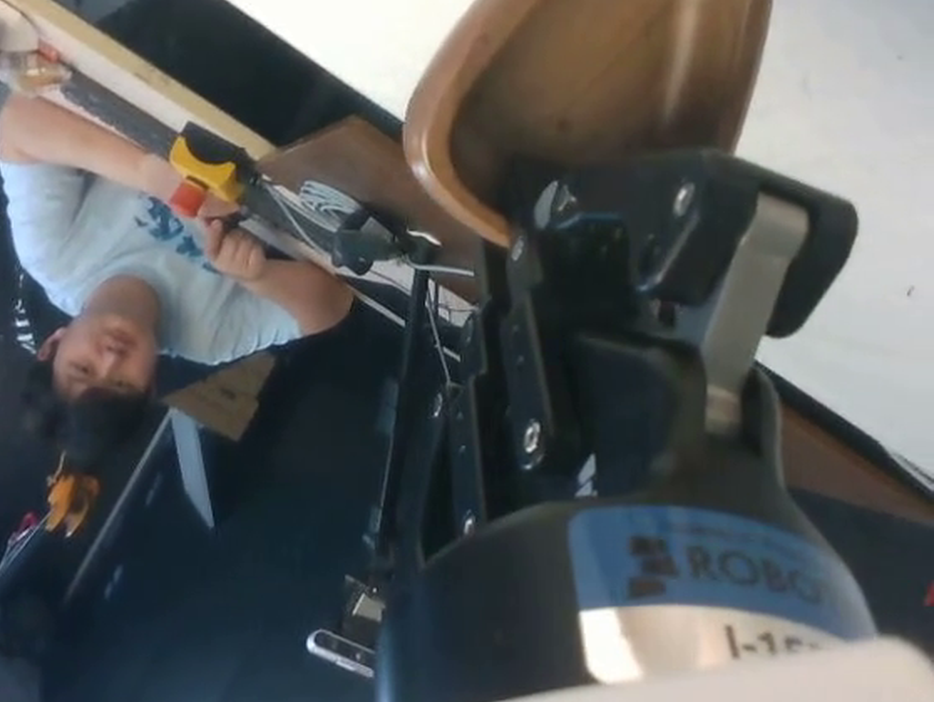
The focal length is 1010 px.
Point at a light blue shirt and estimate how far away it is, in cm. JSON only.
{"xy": [84, 230], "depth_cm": 175.1}
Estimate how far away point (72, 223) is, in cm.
174.3
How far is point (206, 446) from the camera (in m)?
3.543
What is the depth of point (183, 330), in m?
1.843
